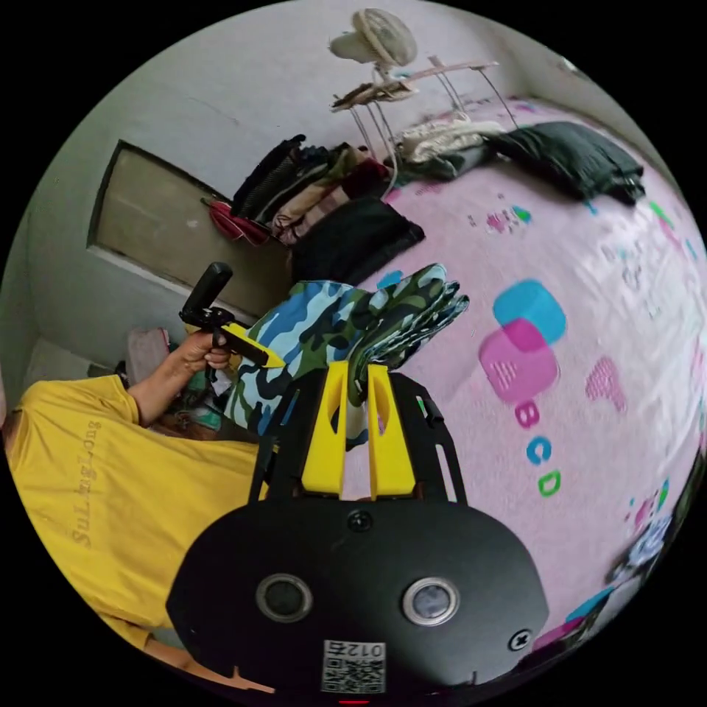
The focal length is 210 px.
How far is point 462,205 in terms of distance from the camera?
16.25 inches

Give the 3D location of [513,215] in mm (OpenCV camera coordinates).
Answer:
(386, -341, 324)

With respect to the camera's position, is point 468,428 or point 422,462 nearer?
point 422,462

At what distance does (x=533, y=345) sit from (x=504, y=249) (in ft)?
0.72

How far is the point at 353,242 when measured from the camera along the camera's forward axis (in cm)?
44.4

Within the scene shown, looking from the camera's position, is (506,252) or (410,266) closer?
(506,252)

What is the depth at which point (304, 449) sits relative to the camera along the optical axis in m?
0.07

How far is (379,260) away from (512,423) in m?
0.45

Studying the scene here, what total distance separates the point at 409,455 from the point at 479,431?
299 millimetres

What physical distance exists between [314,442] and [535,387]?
35.6 centimetres

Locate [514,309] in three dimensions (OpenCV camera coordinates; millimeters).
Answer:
(295, -91, 298)

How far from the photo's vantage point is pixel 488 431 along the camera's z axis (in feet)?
0.91

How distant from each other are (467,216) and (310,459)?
0.60 m

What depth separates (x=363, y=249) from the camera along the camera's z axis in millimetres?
449

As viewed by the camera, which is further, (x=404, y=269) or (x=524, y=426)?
(x=404, y=269)

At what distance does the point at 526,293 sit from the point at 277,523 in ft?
1.49

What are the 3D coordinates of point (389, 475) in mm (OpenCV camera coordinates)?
(13, 38, 61)

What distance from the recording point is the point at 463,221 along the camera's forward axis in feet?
1.31

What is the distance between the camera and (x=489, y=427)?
0.912ft

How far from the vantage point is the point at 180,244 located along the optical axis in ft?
3.44

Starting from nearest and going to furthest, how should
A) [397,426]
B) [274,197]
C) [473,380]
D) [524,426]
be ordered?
[397,426] < [524,426] < [473,380] < [274,197]

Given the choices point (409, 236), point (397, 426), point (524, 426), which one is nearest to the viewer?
point (397, 426)

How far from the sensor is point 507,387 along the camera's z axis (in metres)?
0.28
